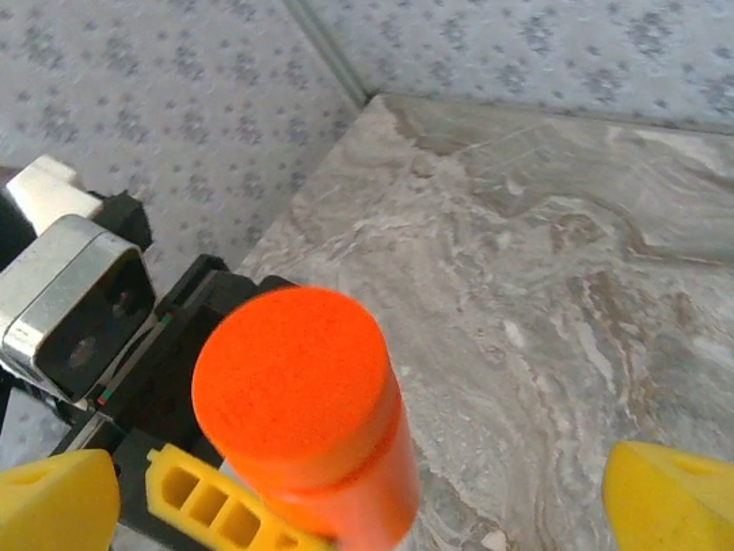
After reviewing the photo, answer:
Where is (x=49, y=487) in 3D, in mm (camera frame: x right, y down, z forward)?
(-46, 30, 74)

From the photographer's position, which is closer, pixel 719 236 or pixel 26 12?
pixel 719 236

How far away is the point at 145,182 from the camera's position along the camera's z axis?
2.396 ft

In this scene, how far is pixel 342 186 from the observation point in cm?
76.2

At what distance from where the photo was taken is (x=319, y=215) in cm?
75.5

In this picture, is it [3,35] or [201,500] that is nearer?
[201,500]

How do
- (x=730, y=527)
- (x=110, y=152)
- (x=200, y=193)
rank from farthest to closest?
(x=200, y=193) → (x=110, y=152) → (x=730, y=527)

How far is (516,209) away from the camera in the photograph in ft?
1.88

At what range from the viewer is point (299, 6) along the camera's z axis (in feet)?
2.53

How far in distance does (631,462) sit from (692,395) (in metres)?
0.37

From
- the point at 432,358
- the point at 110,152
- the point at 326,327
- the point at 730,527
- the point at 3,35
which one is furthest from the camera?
the point at 110,152

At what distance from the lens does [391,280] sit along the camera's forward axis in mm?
613

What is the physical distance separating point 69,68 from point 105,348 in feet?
2.02

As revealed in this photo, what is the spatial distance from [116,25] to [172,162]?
7.28 inches

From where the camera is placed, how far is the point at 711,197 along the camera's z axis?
0.47 meters

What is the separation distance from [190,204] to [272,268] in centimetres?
16.5

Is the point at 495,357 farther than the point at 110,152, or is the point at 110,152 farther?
the point at 110,152

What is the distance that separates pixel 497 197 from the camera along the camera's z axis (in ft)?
1.96

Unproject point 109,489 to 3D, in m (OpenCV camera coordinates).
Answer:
(-0.045, 0.037, 0.091)

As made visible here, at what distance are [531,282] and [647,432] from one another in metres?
0.17

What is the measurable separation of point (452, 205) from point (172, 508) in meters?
0.52

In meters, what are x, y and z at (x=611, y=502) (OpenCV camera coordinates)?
(0.043, 0.040, 0.094)

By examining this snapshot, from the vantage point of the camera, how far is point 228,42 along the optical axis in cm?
74.0
